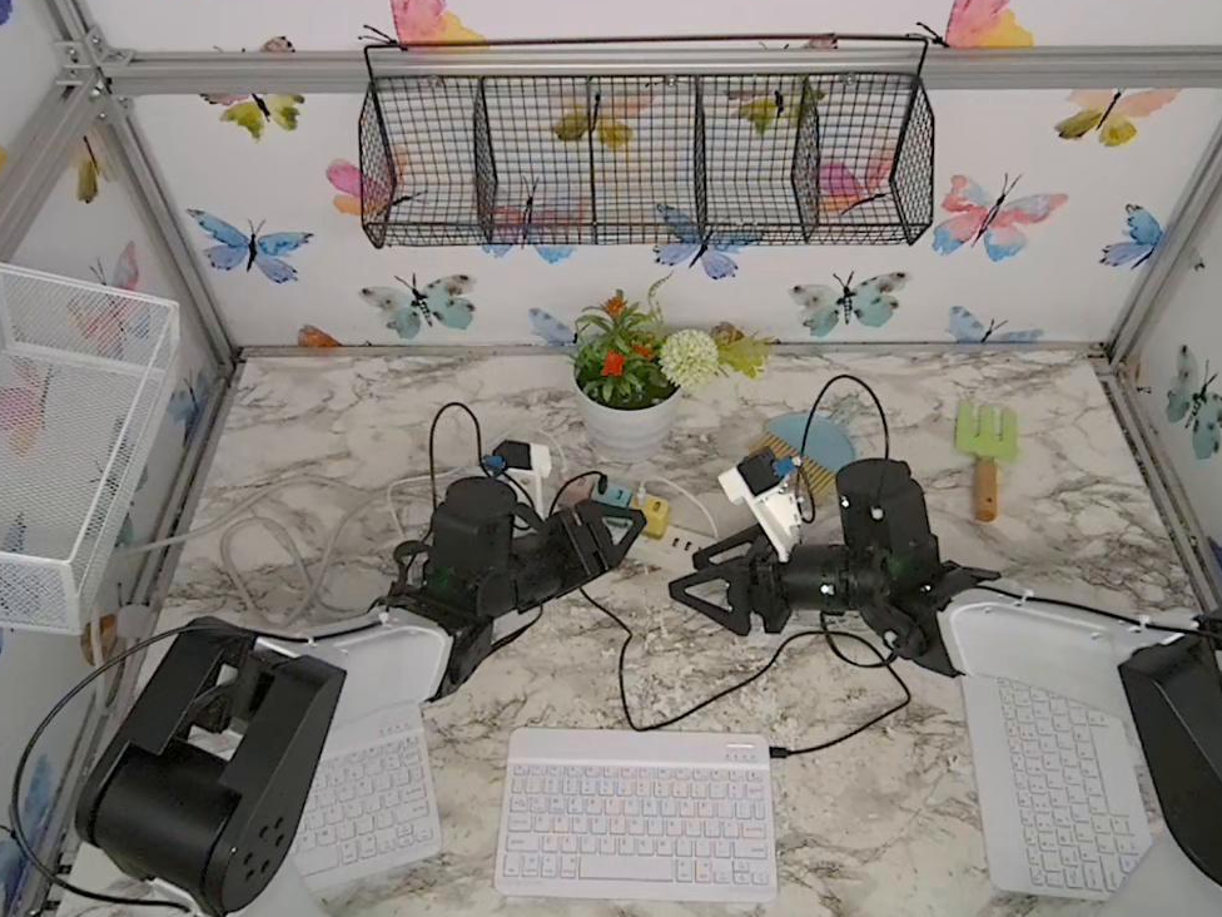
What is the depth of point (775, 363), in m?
1.23
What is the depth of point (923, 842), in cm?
85.0
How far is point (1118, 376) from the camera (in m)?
1.27
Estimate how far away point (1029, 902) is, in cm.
81.6
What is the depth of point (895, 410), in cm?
117.8
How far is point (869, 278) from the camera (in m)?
1.20
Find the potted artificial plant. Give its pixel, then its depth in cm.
(630, 375), 100.6 cm
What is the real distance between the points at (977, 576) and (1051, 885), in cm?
32.5
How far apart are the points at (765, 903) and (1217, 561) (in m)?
0.68
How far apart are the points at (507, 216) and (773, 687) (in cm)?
61.7
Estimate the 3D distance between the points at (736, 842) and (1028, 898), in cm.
25.5
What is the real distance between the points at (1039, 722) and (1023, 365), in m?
0.50
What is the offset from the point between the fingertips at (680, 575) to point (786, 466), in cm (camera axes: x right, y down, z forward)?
8.6, -10.1, -6.7
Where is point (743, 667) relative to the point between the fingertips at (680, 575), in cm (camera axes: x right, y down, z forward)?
6.9, 10.6, 9.7
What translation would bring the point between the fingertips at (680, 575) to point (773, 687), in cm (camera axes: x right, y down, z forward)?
9.7, 12.3, 8.2
